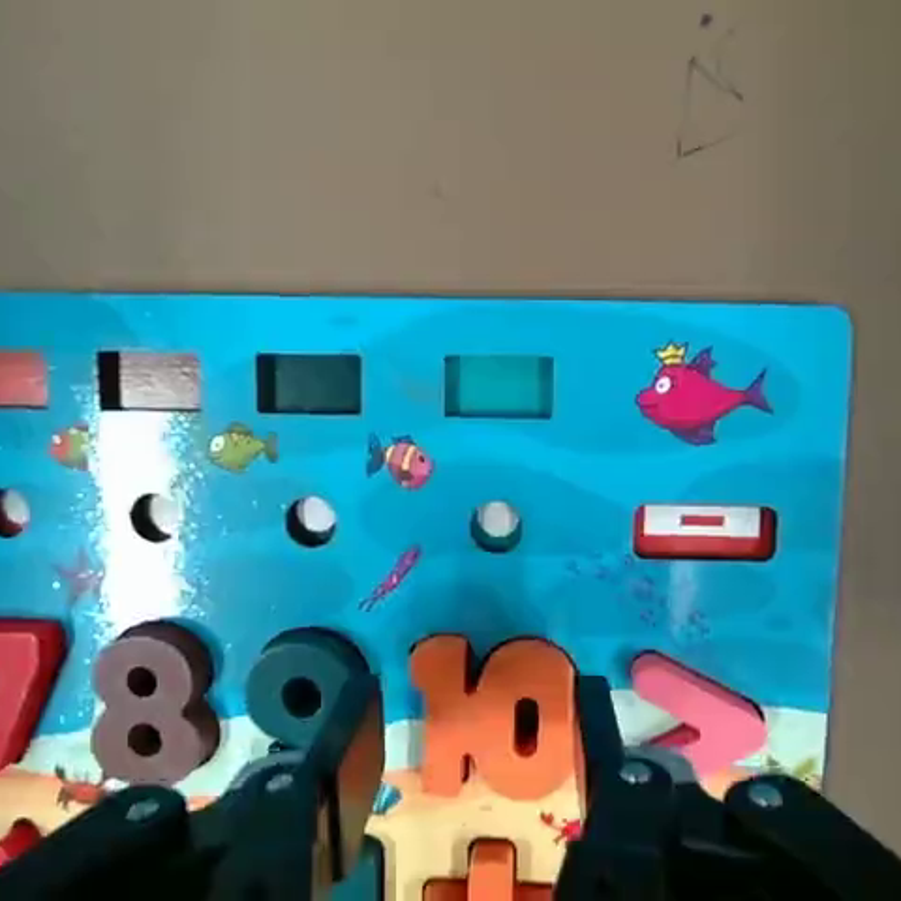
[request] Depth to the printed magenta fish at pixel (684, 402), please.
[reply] 17 cm.
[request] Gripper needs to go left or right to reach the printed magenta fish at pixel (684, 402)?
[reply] Right, no doubt.
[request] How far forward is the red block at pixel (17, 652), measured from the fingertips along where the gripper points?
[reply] 2 cm from the fingertips.
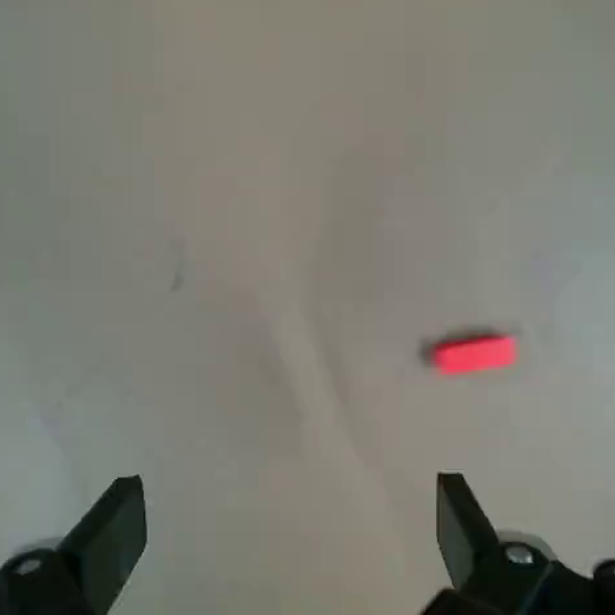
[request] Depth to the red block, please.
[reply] 21 cm.
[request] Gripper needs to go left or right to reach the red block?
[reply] Right, no doubt.
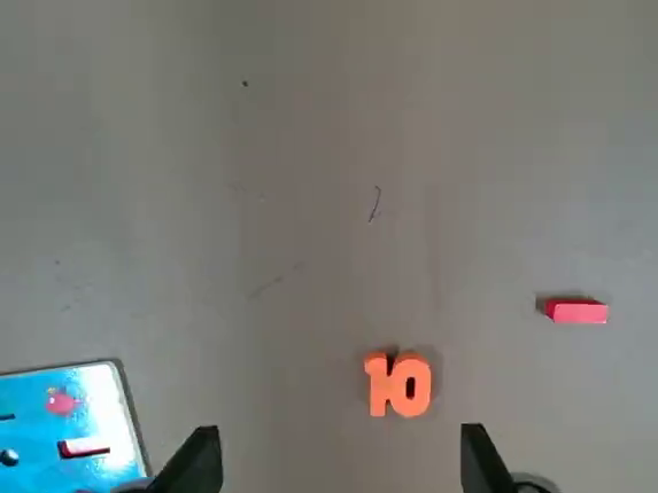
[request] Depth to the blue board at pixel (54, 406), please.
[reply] 28 cm.
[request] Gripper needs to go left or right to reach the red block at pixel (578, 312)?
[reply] Right, no doubt.
